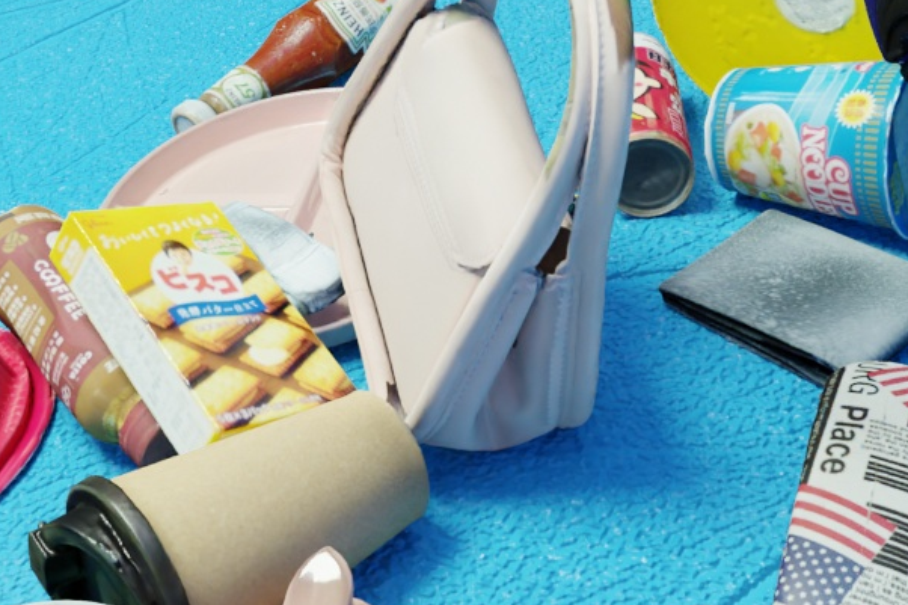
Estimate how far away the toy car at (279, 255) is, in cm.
70.5
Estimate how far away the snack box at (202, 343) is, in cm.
64.2
